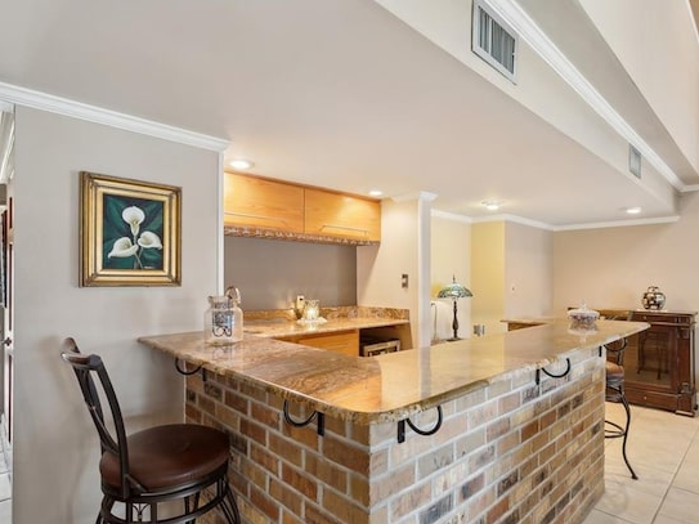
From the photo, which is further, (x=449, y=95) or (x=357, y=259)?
(x=357, y=259)

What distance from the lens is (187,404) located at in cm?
199

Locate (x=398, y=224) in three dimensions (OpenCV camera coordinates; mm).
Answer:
(465, -357, 3839)

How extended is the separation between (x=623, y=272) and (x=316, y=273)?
12.8 feet

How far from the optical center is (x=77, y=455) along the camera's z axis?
5.66ft

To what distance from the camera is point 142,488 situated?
122cm

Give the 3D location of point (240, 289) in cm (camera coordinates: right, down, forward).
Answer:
(-92, 23, 330)

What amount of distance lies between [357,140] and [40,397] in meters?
1.93

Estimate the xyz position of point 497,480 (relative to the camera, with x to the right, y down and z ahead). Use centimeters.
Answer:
(54, 81, 148)

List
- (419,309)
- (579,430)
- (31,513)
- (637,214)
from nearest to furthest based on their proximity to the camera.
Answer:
1. (31,513)
2. (579,430)
3. (419,309)
4. (637,214)

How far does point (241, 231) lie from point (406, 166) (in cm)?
127

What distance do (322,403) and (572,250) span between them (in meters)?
5.56

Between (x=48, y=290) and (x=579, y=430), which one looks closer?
(x=48, y=290)

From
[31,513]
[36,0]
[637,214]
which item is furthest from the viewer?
[637,214]

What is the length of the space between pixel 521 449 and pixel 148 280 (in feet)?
6.07

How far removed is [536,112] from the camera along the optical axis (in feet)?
5.99

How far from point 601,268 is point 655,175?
1725 mm

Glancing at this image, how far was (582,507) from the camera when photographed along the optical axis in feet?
7.08

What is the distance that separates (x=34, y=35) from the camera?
1225 mm

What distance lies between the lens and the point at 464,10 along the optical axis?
137 cm

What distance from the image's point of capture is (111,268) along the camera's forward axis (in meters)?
1.84

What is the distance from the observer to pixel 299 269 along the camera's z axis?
3715mm

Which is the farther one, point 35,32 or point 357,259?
point 357,259
